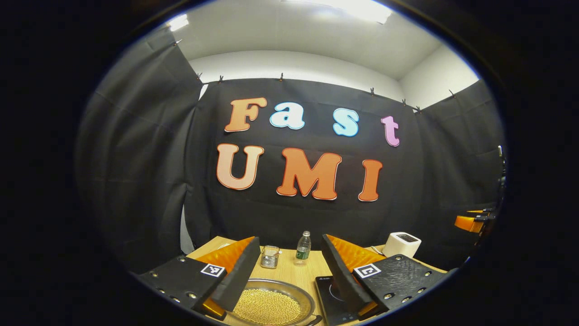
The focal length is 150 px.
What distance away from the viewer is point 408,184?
828 mm

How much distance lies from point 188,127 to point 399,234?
5.140 ft

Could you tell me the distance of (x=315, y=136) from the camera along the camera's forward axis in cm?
85.3

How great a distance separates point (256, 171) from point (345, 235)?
735 mm

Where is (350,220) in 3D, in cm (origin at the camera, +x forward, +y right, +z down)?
(80.4, 39.4, 39.9)

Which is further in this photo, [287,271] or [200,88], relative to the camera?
[200,88]

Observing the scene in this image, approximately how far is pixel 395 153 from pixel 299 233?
91.3cm

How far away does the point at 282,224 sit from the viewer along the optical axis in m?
0.823

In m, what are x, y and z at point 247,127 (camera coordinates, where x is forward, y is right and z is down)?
(0.868, -0.265, -0.280)

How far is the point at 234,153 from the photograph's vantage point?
33.39 inches

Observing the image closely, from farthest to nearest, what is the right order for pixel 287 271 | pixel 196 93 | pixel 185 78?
pixel 196 93
pixel 185 78
pixel 287 271

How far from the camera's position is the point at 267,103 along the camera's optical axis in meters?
0.879

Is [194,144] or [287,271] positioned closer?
[287,271]

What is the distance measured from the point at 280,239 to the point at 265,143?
69.6 cm

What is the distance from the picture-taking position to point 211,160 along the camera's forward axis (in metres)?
0.851

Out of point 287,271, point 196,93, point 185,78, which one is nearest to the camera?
point 287,271

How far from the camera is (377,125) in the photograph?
859 mm

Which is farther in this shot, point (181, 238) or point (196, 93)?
point (196, 93)

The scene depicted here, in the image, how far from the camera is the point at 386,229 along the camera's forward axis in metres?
0.787

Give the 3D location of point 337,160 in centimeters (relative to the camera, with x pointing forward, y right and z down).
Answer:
(83.8, 29.0, -3.8)

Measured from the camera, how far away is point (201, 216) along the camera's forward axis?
818mm

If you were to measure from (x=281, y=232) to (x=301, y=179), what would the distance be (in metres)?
0.398

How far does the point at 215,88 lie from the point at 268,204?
1070 millimetres
